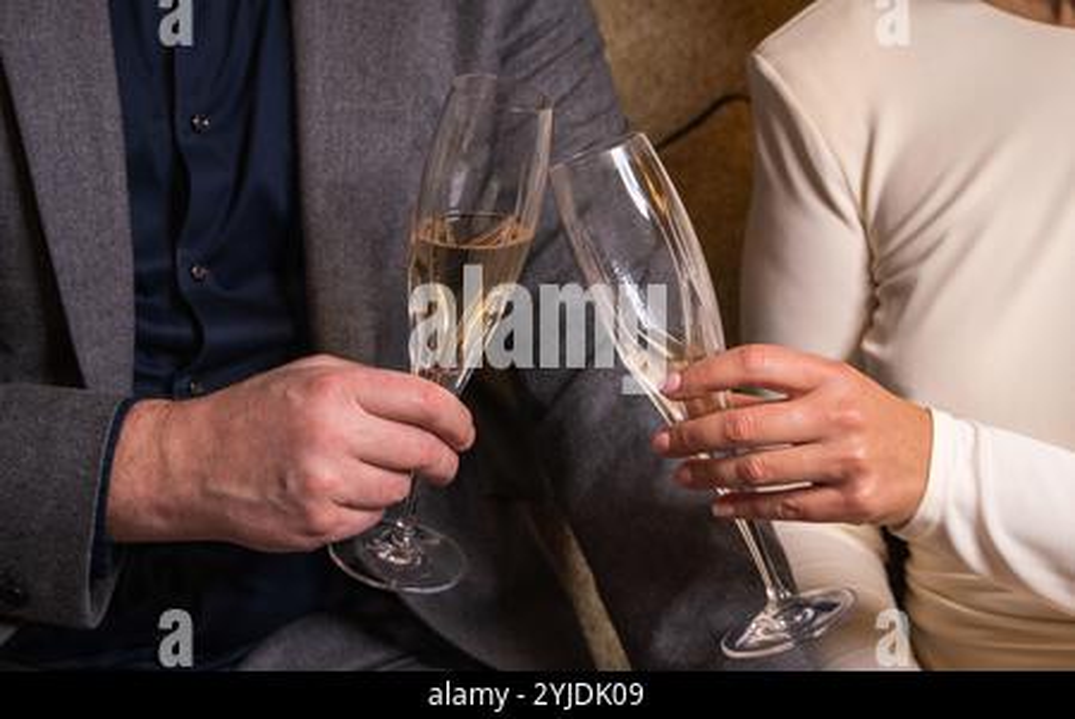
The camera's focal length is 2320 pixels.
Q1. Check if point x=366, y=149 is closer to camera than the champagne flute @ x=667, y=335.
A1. no

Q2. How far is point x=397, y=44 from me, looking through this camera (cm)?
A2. In camera coordinates, point x=397, y=44 has a depth of 120.8 centimeters.

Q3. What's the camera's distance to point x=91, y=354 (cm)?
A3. From where the picture was taken, point x=91, y=354 is about 117.1 centimeters away.

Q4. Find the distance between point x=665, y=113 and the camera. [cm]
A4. The camera sees point x=665, y=113 at a depth of 138.2 centimeters.

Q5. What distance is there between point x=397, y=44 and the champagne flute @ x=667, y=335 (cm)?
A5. The champagne flute @ x=667, y=335 lies at a distance from point x=397, y=44 of about 29.8 centimeters.

